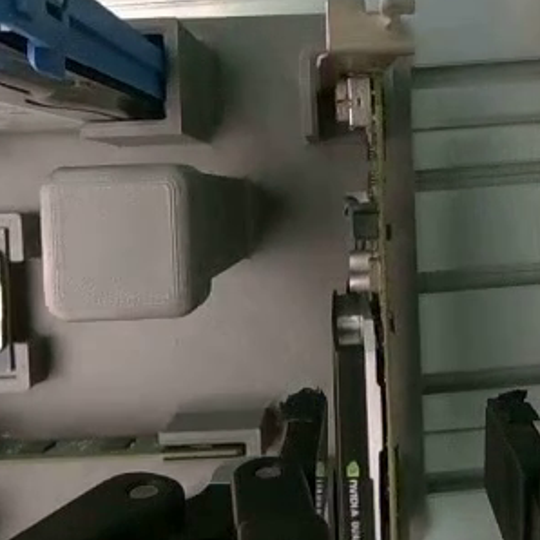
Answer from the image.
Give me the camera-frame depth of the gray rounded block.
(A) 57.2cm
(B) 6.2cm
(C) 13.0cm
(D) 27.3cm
C
